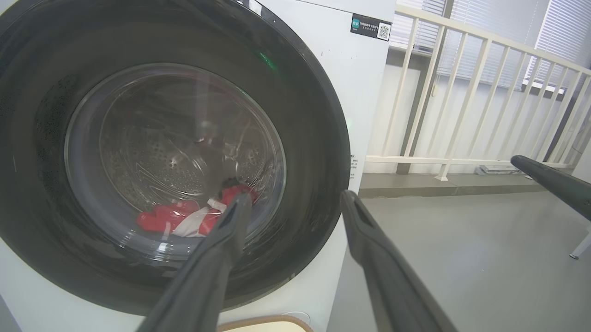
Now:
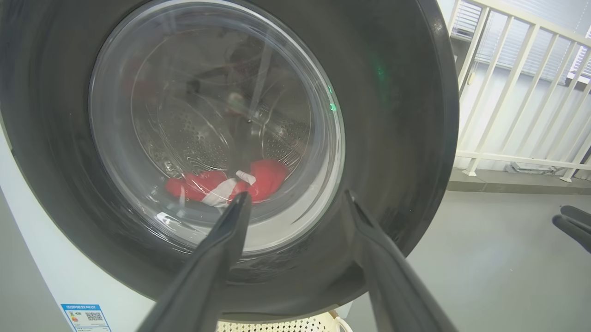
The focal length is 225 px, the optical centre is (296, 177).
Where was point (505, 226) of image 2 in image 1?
[478, 227]
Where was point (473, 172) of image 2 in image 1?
[444, 177]
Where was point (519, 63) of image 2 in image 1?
[476, 73]
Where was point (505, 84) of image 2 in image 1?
[466, 93]
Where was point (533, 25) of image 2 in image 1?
[486, 39]
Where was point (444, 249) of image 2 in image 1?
[421, 255]
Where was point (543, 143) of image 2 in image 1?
[507, 145]
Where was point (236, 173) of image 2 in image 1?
[208, 202]
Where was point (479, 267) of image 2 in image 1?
[454, 269]
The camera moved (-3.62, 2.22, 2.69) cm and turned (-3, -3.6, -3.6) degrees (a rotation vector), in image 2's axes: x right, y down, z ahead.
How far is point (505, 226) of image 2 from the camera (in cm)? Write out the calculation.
Same point in image 1: (478, 227)
Lens distortion: too large to triangulate
Estimated depth ≈ 112.6 cm
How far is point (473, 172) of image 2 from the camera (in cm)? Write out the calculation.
Same point in image 1: (444, 177)
Lens distortion: small
Without the rotation = (444, 177) rotated by (3, 3.6, 3.6) degrees = (465, 175)
Parallax in x = 465 - 473 = -8 px, too small to triangulate
Estimated depth ≈ 150.9 cm
